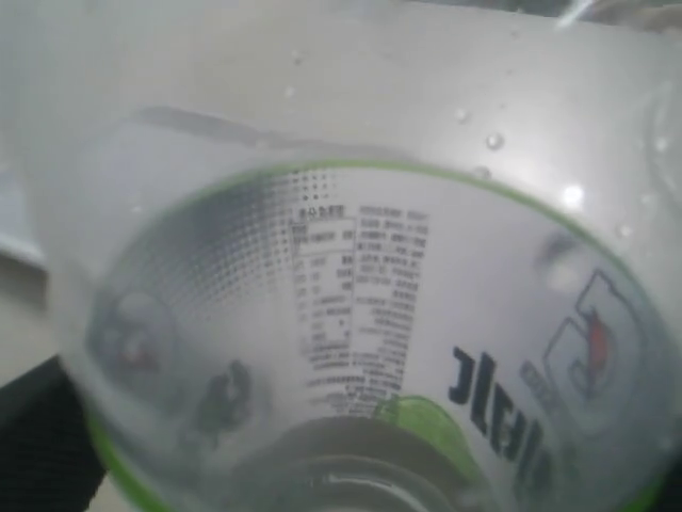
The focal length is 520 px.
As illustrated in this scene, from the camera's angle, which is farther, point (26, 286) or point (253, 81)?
point (253, 81)

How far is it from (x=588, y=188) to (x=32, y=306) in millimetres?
333

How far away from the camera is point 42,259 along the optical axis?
29.3 centimetres

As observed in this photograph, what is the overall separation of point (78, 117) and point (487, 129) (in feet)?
1.026

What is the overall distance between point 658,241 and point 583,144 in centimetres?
11.4

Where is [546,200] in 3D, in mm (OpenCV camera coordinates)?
(131, -20, 334)

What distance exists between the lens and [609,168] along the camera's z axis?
368 millimetres

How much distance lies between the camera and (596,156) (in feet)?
1.243

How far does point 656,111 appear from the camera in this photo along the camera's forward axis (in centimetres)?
43.3

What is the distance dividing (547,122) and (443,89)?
87 millimetres

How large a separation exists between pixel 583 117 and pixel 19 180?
41.8 centimetres

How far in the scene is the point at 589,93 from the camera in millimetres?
448

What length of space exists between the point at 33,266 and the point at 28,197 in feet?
0.242

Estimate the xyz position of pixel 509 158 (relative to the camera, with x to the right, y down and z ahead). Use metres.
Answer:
(0.121, -0.052, 0.374)

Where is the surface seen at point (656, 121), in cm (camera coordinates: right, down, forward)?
(25.3, -8.8, 42.1)

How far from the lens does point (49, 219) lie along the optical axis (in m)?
0.320

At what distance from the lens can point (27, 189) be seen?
34.8 cm

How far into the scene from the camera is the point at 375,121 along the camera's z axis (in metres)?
0.405

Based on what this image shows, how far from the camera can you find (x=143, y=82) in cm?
44.5
